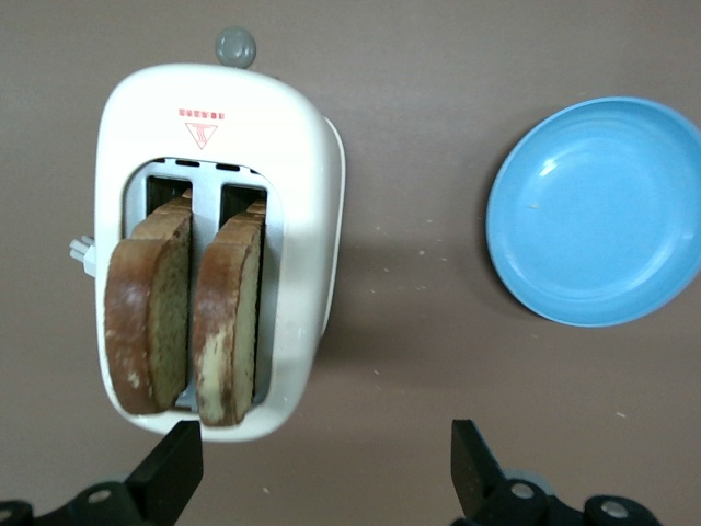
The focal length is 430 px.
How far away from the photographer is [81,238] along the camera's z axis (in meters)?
0.40

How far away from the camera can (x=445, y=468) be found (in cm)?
44.9

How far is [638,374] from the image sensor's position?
425 mm

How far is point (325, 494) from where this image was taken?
45.8 cm

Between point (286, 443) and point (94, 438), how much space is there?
0.20 metres

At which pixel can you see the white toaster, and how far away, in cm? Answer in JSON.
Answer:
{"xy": [208, 197], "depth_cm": 23.4}

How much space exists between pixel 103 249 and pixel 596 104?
380 mm

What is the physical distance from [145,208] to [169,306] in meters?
0.06

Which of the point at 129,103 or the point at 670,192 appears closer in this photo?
the point at 129,103

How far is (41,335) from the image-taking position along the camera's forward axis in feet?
1.38

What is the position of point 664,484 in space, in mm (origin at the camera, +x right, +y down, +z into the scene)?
(332, 233, 451)

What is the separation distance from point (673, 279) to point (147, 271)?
42.8cm

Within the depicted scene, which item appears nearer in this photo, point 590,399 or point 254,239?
point 254,239

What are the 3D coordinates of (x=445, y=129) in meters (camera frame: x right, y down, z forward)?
(0.080, -0.122, 0.375)

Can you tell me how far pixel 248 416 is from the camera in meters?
0.26

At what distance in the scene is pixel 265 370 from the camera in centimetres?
25.5

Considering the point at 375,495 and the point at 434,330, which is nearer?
the point at 434,330

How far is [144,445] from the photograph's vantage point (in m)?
0.45
